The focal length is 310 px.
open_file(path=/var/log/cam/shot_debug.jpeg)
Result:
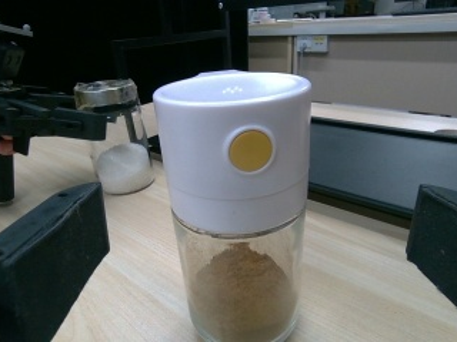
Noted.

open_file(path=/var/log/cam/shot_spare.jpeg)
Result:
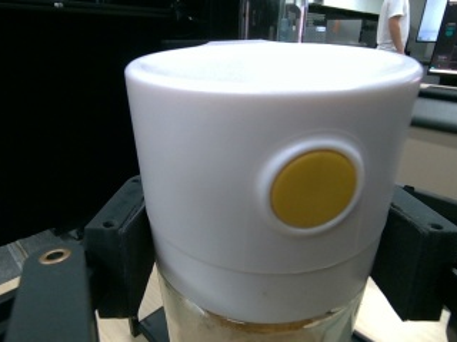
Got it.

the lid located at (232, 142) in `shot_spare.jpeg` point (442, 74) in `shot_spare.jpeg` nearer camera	The lid located at (232, 142) in `shot_spare.jpeg`.
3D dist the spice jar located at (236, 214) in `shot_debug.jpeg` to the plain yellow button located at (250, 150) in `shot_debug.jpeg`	2.8 cm.
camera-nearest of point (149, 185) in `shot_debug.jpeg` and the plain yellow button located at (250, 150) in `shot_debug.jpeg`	The plain yellow button located at (250, 150) in `shot_debug.jpeg`.
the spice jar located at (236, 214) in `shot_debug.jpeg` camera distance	12.7 cm.
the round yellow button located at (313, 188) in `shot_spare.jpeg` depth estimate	5.7 cm.
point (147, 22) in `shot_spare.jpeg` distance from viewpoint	134.7 cm.
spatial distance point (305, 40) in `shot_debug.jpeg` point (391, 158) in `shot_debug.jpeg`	147.8 cm.
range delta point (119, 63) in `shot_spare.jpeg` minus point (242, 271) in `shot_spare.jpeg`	124.9 cm.
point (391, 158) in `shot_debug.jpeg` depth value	36.0 cm.
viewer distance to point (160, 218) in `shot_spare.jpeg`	7.1 cm.
